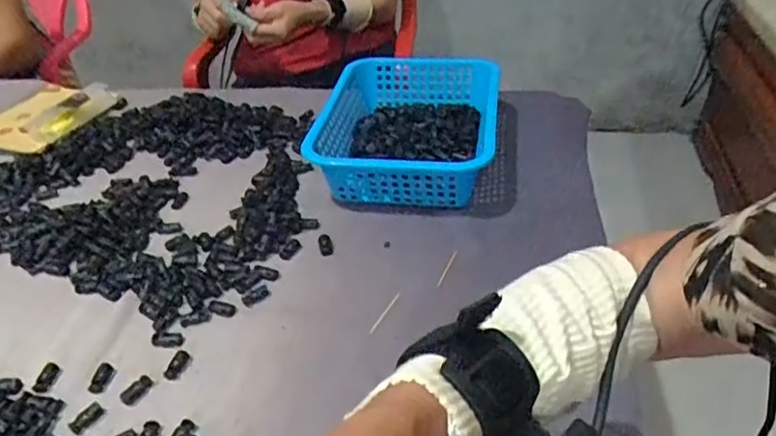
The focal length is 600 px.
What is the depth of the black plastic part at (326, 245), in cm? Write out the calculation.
Edge pixels: (323, 234), (328, 256)
Actual size ≈ 2.6 cm
Size in the image = √((328 − 323)² + (256 − 234)²) = 23 px
Depth = focal length × actual size / size in the image = 600 × 2.6 / 23 = 67.8 cm
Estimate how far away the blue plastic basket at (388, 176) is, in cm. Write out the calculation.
Edge pixels: (300, 145), (496, 145)
Actual size ≈ 26.2 cm
Size in the image = 496 − 300 = 196 px
Depth = focal length × actual size / size in the image = 600 × 26.2 / 196 = 80.2 cm
